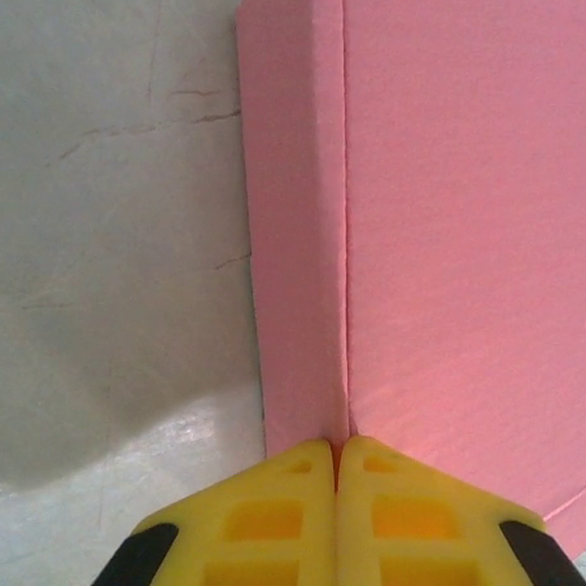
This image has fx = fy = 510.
1. side-to-side offset of the thin pink card paper box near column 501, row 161 from fingertips
Report lengths in millimeters.
right 37 mm
2. From the camera, how far is the thin pink card paper box? Report lengths in millimeters.
~111 mm
3. how about the thin pink card paper box, up or down from the tool axis in the gripper cam?
up
